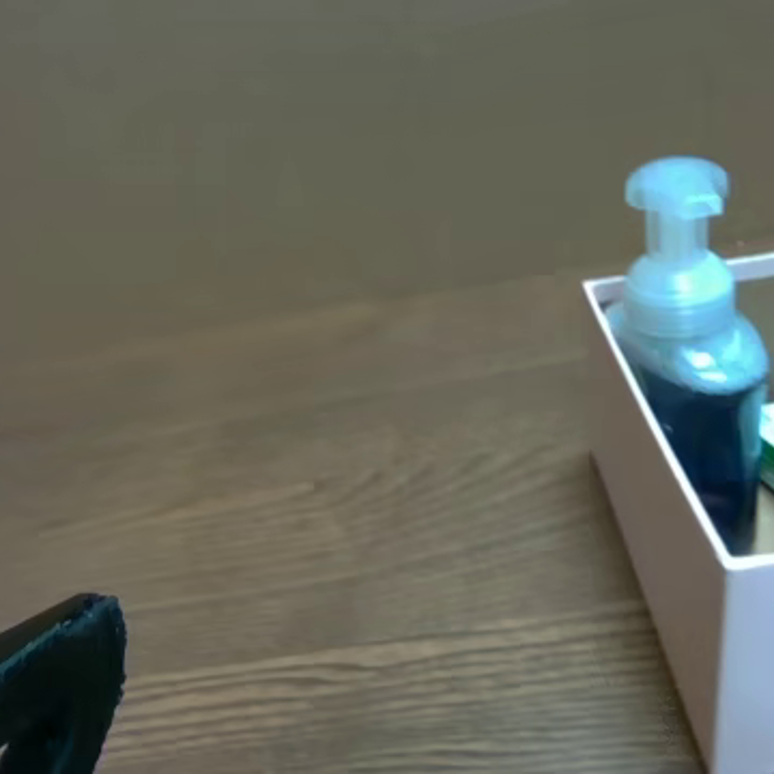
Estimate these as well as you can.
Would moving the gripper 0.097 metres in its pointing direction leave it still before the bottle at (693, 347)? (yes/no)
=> yes
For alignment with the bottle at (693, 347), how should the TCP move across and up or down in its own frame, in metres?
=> 0.09 metres right, 0.03 metres down
